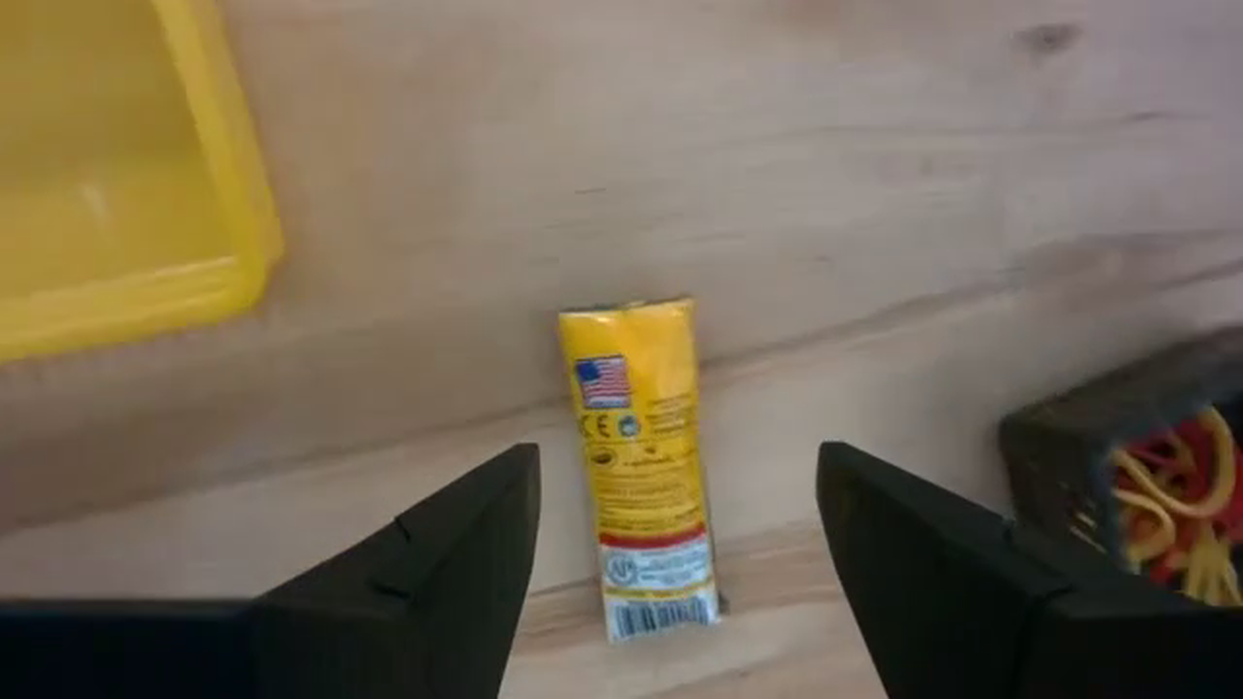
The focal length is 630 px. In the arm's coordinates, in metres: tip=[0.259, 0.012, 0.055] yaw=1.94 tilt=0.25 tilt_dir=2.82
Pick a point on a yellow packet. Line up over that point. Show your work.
Yellow packet: pixel (638, 466)
Spot straight below the gripper: (634, 398)
Offset right in the picture ~ 0.001 m
Offset up in the picture ~ -0.019 m
Picture right, in the arm's axes = (cos(yaw), sin(yaw)) = (cos(1.94), sin(1.94)) = (-0.361, 0.933)
Picture up, in the arm's axes = (-sin(yaw), cos(yaw)) = (-0.933, -0.361)
Move = offset right * picture right + offset up * picture up = 0.001 * (-0.361, 0.933) + (-0.019) * (-0.933, -0.361) = (0.017, 0.008) m
Goal = tip + move = (0.259, 0.012) + (0.017, 0.008) = (0.276, 0.020) m
Distance to move = sqrt(0.017**2 + 0.008**2) = 0.019 m
Lined up before moving (within 0.02 m)? 0.019 < 0.02, so yes
